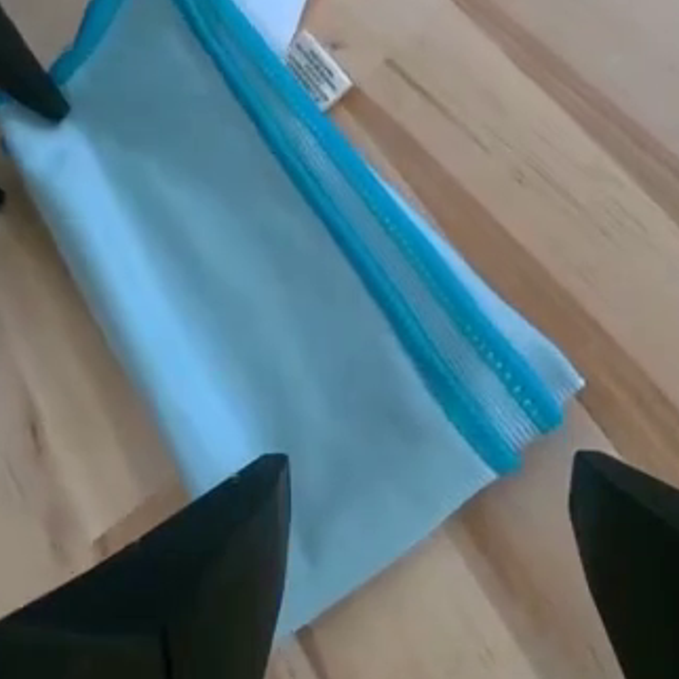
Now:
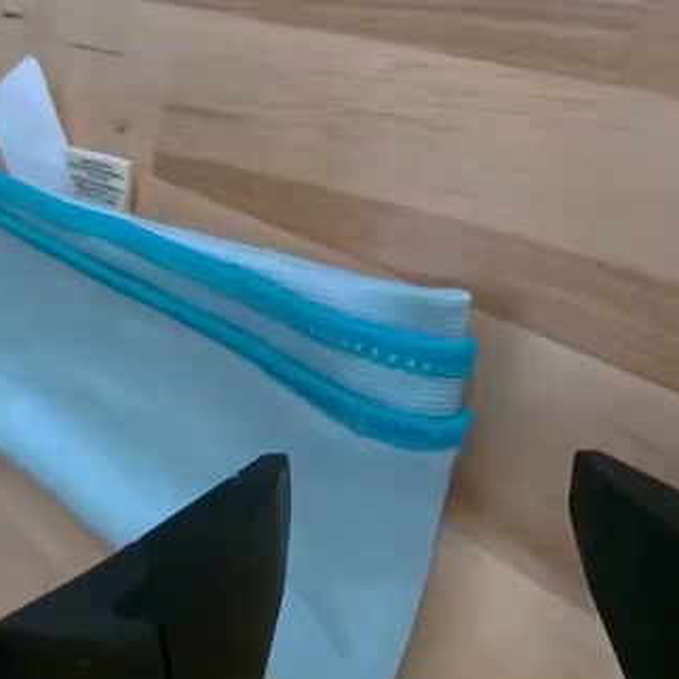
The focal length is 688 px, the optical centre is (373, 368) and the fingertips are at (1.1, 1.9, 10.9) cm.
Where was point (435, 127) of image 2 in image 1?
[599, 227]
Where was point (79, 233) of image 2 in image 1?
[288, 108]
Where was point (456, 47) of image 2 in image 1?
[649, 189]
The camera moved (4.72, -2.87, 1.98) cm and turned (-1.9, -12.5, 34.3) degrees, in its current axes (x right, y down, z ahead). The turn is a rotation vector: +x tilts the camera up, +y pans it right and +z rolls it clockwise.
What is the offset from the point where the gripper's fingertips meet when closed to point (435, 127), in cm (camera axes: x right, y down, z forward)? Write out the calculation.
Same point in image 1: (599, 227)
Lens distortion: small
Corrected for the turn = (599, 227) rotated by (1.9, 12.5, -34.3) degrees = (631, 32)
Parallax in x = 631 - 435 = 196 px
Pixels from centre = 631 - 373 = 258 px
Depth = (focal length * move right - pixels from centre * move ahead) / parallax = (688 * 4.72 - 258 * 1.98) / 196 = (3247.36 - 510.84) / 196 = 2736.52 / 196 = 14.0 cm
Right of the camera = (x - centre x) * depth / focal length = (435 - 373) * 14.0 / 688 = 1.3 cm
Down from the camera = (y - centre y) * depth / focal length = (127 - 368) * 14.0 / 688 = -4.9 cm
From the fingertips = (right, down, depth) - fingertips = (1.3, -4.9, 14.0) - (1.1, 1.9, 10.9) = (0.2, -6.8, 3.1) cm
Would closing now pinch that exact spot? no
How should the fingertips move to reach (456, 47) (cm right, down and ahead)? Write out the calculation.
Same point in image 1: (649, 189)
Lens distortion: small
Corrected for the turn = (649, 189) rotated by (1.9, 12.5, -34.3) degrees = (656, -39)
Parallax in x = 656 - 456 = 200 px
Pixels from centre = 656 - 373 = 283 px
Depth = (focal length * move right - pixels from centre * move ahead) / parallax = (688 * 4.72 - 283 * 1.98) / 200 = (3247.36 - 560.34) / 200 = 2687.02 / 200 = 13.4 cm
Right of the camera = (x - centre x) * depth / focal length = (456 - 373) * 13.4 / 688 = 1.6 cm
Down from the camera = (y - centre y) * depth / focal length = (47 - 368) * 13.4 / 688 = -6.3 cm
From the fingertips = (right, down, depth) - fingertips = (1.6, -6.3, 13.4) - (1.1, 1.9, 10.9) = (0.5, -8.2, 2.5) cm
Would closing now pinch that exact spot? no
